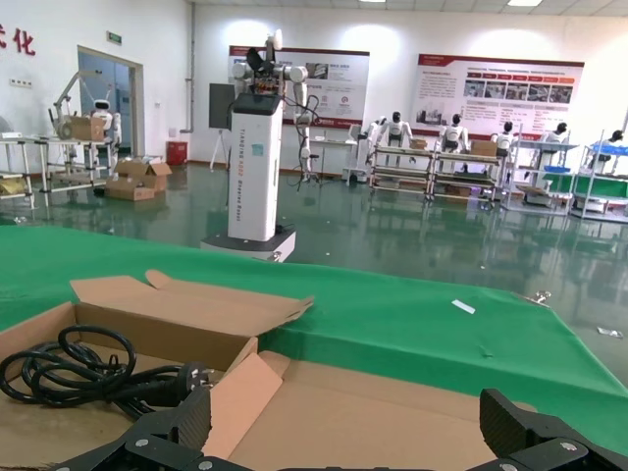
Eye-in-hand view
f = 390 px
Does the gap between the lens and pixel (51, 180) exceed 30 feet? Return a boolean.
False

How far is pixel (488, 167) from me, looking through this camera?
18.8 feet.

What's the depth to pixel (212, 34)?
21.9 feet.

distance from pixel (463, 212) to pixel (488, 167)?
3.4 feet.

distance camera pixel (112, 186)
15.8 feet.

